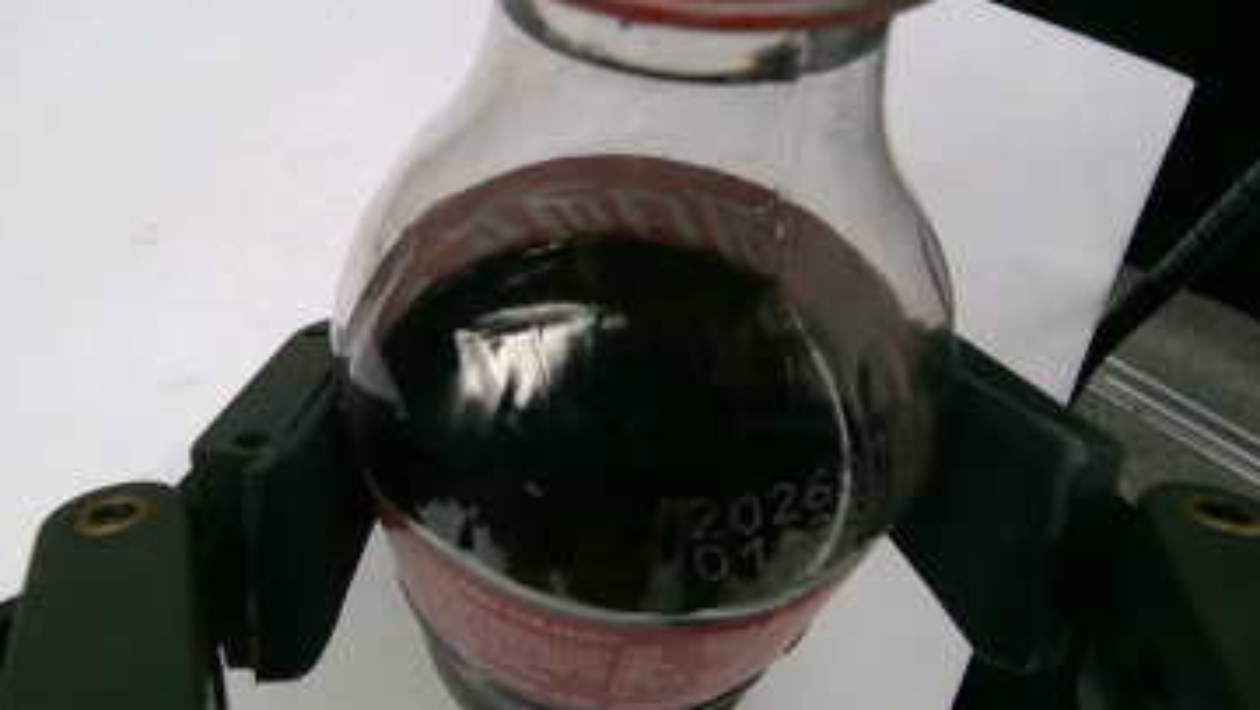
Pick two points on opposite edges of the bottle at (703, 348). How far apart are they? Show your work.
True span ≈ 6.7 cm
Edges: (333, 320), (951, 367)
Span in pixels = √((951 − 333)² + (367 − 320)²) = 620 px
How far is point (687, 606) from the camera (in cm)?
7.1
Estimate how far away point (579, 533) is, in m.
0.069
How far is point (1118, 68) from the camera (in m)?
0.382
